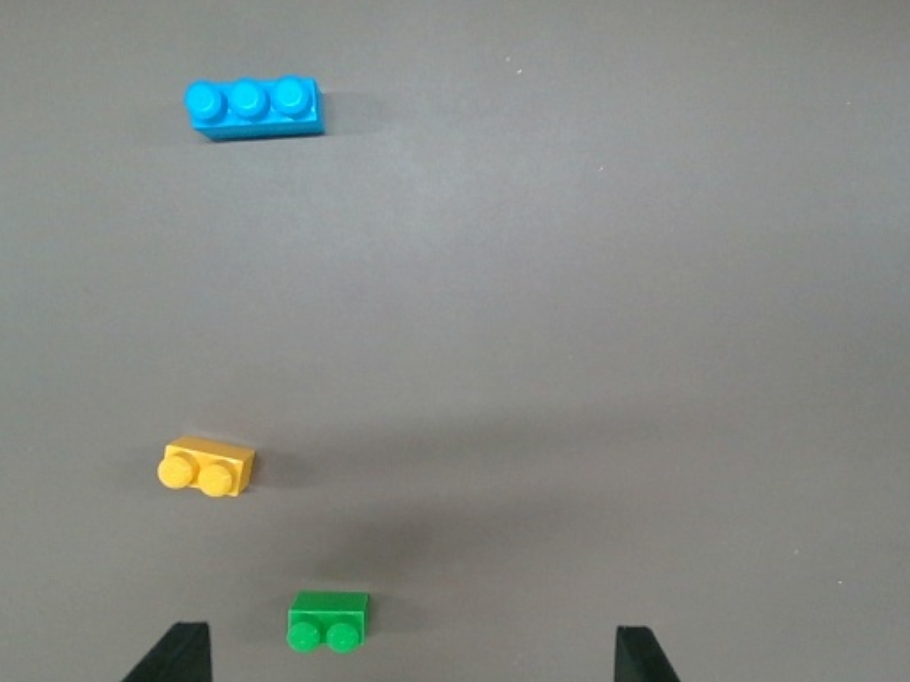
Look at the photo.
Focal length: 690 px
- On which side of the yellow block seen at (212, 467) do the gripper's jaws appear in the photo, left or right?
a: right
b: left
- a
- What's the sideways direction that gets the gripper in line with the green two-stud brick seen at (331, 621)?
a: left
b: right
- a
- If the green two-stud brick seen at (331, 621) were slid to the yellow block seen at (212, 467), which way would it move in the image, down or up?
a: up
b: down
- a
